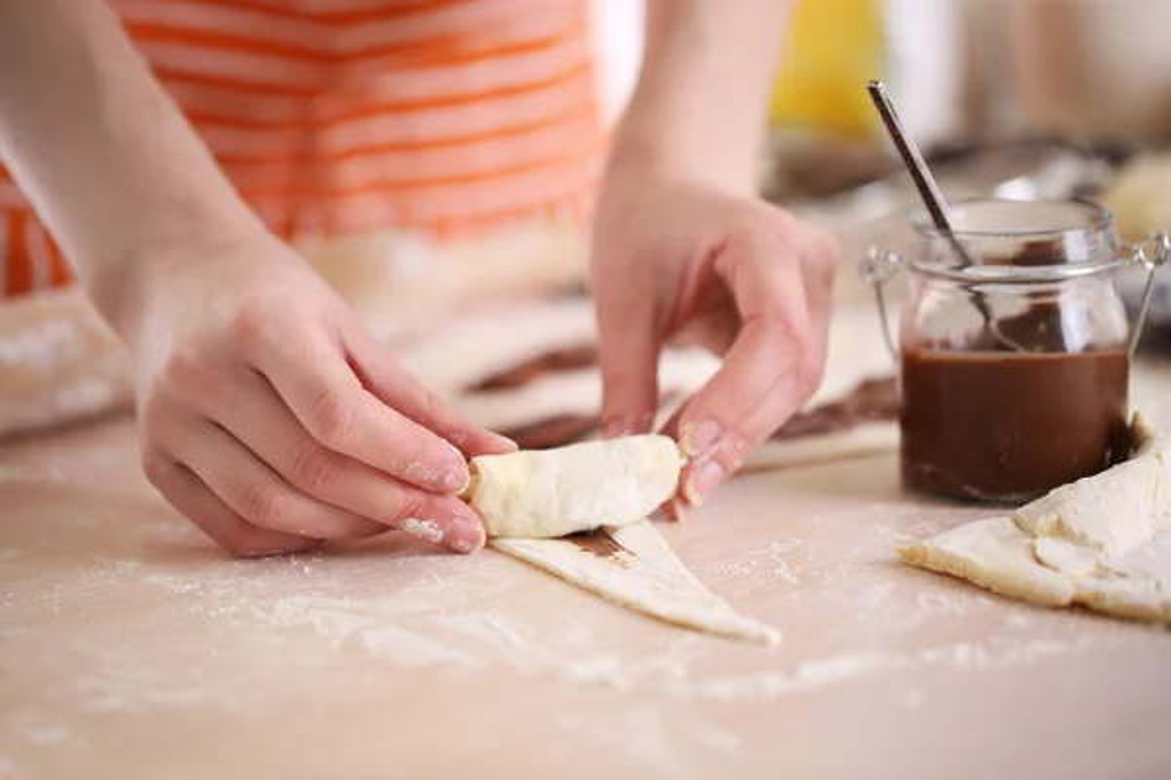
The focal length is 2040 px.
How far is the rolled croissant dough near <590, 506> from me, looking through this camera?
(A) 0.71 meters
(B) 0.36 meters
A
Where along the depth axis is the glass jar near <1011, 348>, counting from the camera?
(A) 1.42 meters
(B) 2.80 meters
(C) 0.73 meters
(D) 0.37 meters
C
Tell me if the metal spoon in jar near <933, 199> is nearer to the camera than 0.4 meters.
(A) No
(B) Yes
A
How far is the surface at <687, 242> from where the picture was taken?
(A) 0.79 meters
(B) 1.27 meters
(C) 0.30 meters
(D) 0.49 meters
A
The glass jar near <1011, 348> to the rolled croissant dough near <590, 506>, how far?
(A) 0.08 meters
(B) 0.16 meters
B
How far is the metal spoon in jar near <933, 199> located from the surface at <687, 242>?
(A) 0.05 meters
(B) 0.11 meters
B
